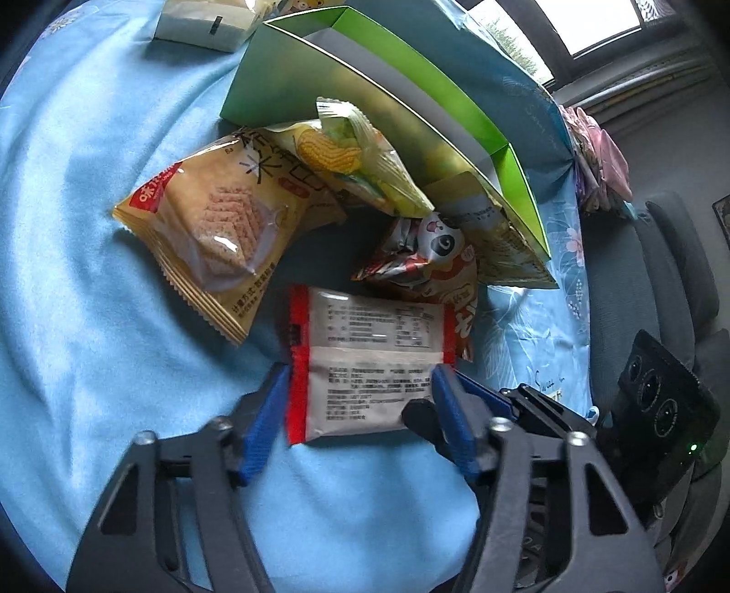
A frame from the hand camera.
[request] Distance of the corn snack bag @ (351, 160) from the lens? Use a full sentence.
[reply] The distance between the lens and the corn snack bag @ (351, 160) is 4.0 inches.
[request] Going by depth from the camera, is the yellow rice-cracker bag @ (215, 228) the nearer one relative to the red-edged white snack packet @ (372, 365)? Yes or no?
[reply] yes
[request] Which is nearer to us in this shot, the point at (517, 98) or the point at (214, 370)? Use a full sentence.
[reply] Looking at the point at (517, 98) and the point at (214, 370), the camera sits closer to the point at (214, 370).
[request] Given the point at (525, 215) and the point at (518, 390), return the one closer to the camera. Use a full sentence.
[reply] Comparing the point at (525, 215) and the point at (518, 390), the smaller distance from the camera belongs to the point at (518, 390).
